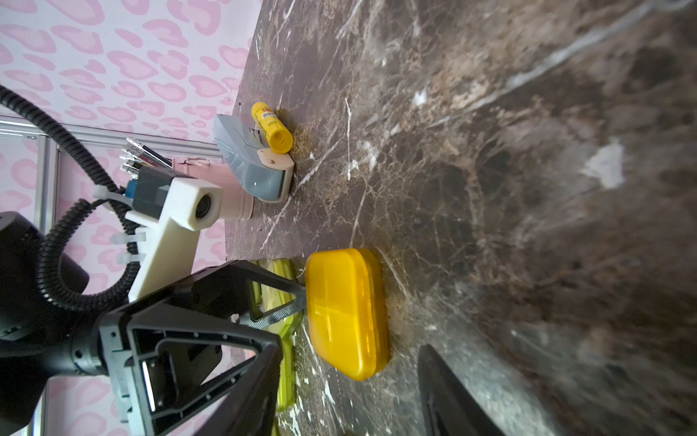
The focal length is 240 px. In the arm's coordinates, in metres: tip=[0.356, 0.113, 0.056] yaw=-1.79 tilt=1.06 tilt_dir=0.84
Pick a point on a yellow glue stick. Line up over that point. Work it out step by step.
Yellow glue stick: pixel (271, 128)
Going straight down, the gripper lands at: (427, 328)
Error right in the picture: about -0.182 m
Error up in the picture: about 0.136 m
Picture right, in the arm's axes = (cos(yaw), sin(yaw)) = (cos(-1.79), sin(-1.79)) = (-0.217, -0.976)
Picture up, in the arm's axes = (-sin(yaw), cos(yaw)) = (0.976, -0.217)
Move = error right * picture right + error up * picture up = -0.182 * (-0.217, -0.976) + 0.136 * (0.976, -0.217) = (0.172, 0.148) m
Goal = tip + move = (0.356, 0.113) + (0.172, 0.148) = (0.528, 0.261) m
Length of the move = sqrt(0.172^2 + 0.148^2) = 0.227 m
Lined up before the move (within 0.02 m)? 0.227 >= 0.02, so no
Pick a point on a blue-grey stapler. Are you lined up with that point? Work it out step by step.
Blue-grey stapler: pixel (252, 166)
Going straight down, the gripper lands at: (427, 328)
Error right in the picture: about -0.172 m
Error up in the picture: about 0.094 m
Picture right, in the arm's axes = (cos(yaw), sin(yaw)) = (cos(-1.79), sin(-1.79)) = (-0.217, -0.976)
Picture up, in the arm's axes = (-sin(yaw), cos(yaw)) = (0.976, -0.217)
Move = error right * picture right + error up * picture up = -0.172 * (-0.217, -0.976) + 0.094 * (0.976, -0.217) = (0.129, 0.147) m
Goal = tip + move = (0.356, 0.113) + (0.129, 0.147) = (0.485, 0.260) m
Length of the move = sqrt(0.129^2 + 0.147^2) = 0.196 m
Lined up (within 0.02 m)? 0.196 >= 0.02, so no
